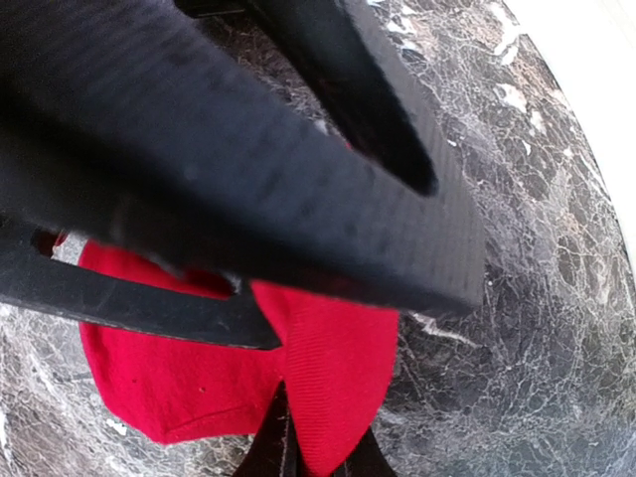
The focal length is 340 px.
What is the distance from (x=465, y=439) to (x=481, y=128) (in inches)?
4.46

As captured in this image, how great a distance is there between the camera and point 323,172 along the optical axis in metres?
0.025

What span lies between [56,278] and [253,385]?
63mm

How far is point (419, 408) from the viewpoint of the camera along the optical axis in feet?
0.327

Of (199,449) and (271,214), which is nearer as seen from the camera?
(271,214)

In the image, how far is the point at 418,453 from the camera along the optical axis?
0.098m

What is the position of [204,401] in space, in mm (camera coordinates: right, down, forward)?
(-32, 50, 93)

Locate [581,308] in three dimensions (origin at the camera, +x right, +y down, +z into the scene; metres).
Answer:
(0.112, 0.028, 0.107)

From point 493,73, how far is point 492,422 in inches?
5.32

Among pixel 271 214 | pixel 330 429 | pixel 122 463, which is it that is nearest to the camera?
pixel 271 214

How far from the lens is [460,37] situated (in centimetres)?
11.2

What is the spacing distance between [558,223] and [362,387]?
105mm

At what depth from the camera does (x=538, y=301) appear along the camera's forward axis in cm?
10.5

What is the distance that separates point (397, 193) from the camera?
0.101 ft

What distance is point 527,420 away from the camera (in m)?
0.102

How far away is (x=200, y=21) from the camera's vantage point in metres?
0.105

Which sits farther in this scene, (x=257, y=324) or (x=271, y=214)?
(x=257, y=324)

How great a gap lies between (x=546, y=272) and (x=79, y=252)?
16.6 centimetres

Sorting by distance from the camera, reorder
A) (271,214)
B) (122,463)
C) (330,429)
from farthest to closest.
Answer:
(122,463), (330,429), (271,214)

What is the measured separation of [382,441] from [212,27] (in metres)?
0.157

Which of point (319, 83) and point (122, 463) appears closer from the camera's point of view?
point (319, 83)

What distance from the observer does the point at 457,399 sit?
101 millimetres

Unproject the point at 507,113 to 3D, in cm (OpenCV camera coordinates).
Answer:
(7.7, -4.9, 11.1)
